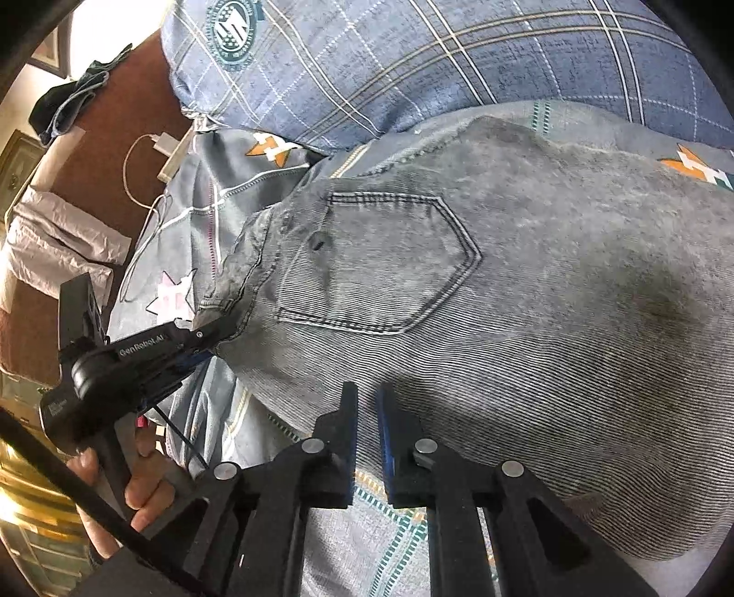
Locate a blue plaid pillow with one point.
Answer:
[413, 60]

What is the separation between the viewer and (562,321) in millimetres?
106

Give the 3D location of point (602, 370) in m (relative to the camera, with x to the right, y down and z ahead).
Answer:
(0.105, 0.023, 0.088)

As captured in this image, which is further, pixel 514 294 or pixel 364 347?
pixel 364 347

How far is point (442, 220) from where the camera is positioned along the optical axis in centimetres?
16.3

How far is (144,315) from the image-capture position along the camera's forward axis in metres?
0.328

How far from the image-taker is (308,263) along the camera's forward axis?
8.17 inches

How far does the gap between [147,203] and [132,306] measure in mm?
250

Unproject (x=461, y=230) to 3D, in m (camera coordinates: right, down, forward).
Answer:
(0.058, -0.051, 0.153)

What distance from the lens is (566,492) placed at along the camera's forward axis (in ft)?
0.248

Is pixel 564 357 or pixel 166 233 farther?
pixel 166 233

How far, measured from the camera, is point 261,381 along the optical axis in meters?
0.185

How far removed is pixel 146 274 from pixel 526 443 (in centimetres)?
49.9

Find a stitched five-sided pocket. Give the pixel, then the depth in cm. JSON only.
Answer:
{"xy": [381, 262], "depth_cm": 17.7}

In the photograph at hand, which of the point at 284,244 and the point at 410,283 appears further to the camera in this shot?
the point at 284,244

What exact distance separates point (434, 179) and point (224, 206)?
296 millimetres

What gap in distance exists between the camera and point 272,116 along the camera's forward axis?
31.9cm

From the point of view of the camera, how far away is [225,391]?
0.273m

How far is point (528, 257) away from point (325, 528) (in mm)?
207
